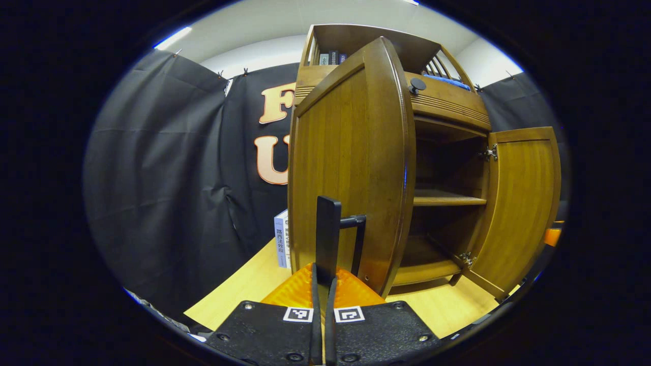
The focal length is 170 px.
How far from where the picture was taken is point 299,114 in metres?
0.324

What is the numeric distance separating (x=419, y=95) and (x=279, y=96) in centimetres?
85.5

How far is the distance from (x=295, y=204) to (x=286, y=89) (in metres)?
0.901

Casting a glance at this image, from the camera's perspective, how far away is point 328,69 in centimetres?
31.3

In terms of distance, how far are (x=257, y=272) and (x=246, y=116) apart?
1006 millimetres

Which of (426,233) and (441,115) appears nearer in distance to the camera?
(441,115)

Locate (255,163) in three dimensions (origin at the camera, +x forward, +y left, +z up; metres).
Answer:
(0.937, 0.432, 0.149)

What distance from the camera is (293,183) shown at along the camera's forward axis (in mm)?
360

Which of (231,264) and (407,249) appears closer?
(407,249)

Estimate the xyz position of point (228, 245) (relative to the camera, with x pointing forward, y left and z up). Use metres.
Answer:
(0.847, 0.625, -0.443)

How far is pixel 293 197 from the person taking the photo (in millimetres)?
363

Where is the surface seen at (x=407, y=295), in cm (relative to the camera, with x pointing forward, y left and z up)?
(37.3, -27.5, -42.4)

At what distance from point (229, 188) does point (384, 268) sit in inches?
40.69

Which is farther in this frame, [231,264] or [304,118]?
[231,264]

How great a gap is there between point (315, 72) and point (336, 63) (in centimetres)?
29.1

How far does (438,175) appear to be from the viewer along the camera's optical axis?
58.0cm

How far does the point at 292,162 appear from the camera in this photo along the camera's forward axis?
0.356 metres

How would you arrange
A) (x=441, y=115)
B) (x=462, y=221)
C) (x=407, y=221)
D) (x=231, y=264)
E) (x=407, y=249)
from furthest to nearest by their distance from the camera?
(x=231, y=264)
(x=407, y=249)
(x=462, y=221)
(x=441, y=115)
(x=407, y=221)

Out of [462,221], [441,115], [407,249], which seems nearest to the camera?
[441,115]

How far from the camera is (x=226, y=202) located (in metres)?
0.888

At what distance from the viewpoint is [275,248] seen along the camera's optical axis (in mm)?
739

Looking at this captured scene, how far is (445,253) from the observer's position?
457 millimetres
